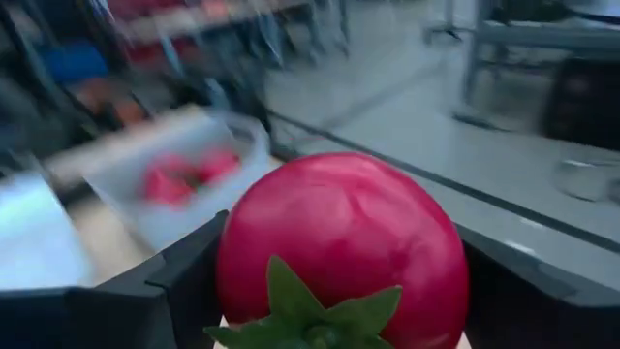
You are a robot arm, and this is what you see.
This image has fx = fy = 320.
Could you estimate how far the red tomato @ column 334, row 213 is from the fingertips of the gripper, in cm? about 4 cm
